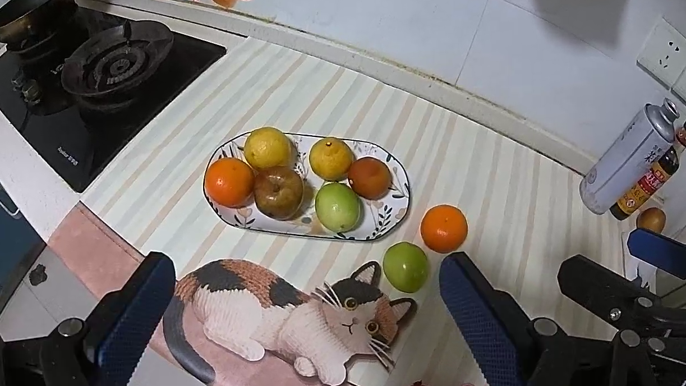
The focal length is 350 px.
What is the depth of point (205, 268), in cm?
40.7
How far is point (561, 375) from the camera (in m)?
0.048
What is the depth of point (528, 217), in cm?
45.7
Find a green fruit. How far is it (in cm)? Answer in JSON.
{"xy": [407, 267], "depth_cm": 36.8}
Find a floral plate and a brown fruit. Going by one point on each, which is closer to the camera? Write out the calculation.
Floral plate: pixel (382, 214), depth ≈ 44.9 cm
Brown fruit: pixel (279, 189), depth ≈ 40.7 cm
Compare the depths: 40.7 < 44.9
Closer: brown fruit
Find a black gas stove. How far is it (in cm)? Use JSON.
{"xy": [77, 105], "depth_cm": 57.2}
